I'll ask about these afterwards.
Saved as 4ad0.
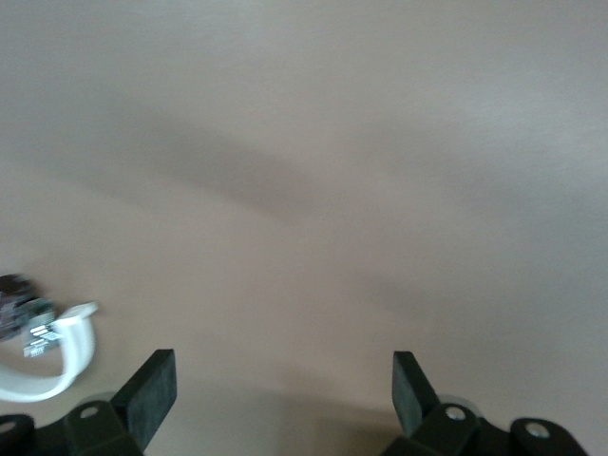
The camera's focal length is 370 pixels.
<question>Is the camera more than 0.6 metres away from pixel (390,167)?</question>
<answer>no</answer>
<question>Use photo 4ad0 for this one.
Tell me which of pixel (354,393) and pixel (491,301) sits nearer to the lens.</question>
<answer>pixel (491,301)</answer>
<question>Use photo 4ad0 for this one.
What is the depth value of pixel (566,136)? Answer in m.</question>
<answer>0.250 metres</answer>
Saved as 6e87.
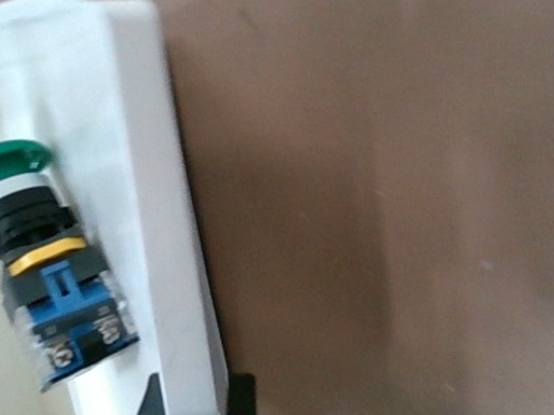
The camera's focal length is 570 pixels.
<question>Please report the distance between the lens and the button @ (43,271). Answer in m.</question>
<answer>0.191 metres</answer>
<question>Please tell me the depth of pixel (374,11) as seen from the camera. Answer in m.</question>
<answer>0.169 metres</answer>
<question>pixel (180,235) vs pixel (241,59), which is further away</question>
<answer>pixel (241,59)</answer>
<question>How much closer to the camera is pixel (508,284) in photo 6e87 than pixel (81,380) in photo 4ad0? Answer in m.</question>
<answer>0.237 metres</answer>
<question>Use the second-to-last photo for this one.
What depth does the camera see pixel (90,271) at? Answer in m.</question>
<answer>0.336 metres</answer>
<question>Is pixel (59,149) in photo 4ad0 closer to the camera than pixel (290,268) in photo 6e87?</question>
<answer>no</answer>
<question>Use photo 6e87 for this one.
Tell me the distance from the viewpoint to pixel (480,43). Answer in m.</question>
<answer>0.144 metres</answer>
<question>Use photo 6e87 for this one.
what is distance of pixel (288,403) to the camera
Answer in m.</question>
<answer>0.281 metres</answer>
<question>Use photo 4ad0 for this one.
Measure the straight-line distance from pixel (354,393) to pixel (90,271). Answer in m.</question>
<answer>0.276 metres</answer>
